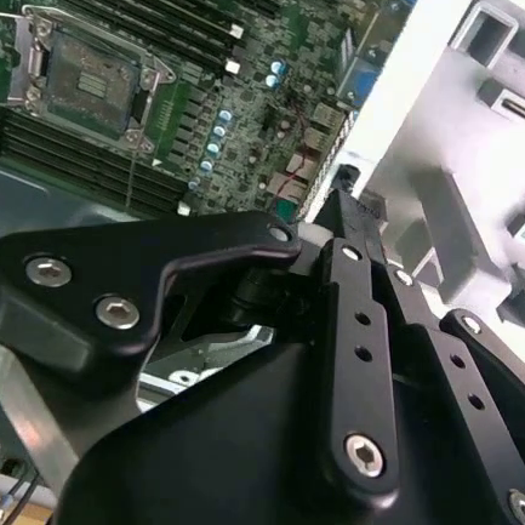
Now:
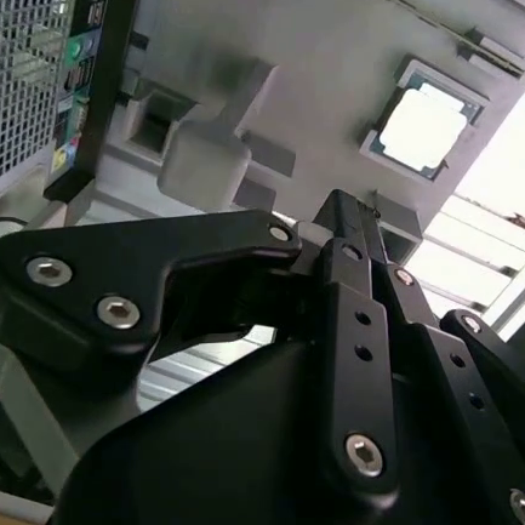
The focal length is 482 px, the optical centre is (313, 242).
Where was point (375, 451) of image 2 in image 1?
on the gripper
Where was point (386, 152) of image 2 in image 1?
out of view
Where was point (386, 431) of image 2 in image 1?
on the gripper
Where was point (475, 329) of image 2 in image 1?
on the gripper
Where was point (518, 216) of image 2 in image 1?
out of view
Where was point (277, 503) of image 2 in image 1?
on the gripper
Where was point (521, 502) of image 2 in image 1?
on the gripper
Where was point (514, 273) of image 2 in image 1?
out of view
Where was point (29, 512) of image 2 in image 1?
hidden
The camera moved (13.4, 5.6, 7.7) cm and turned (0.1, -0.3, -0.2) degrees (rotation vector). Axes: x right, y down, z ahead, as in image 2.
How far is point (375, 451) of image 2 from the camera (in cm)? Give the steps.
Same point in image 1: it moves with the camera, so can't triangulate
Depth ≈ 6.6 cm
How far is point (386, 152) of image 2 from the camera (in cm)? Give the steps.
Same point in image 1: out of view, so can't triangulate
Depth ≈ 30.4 cm
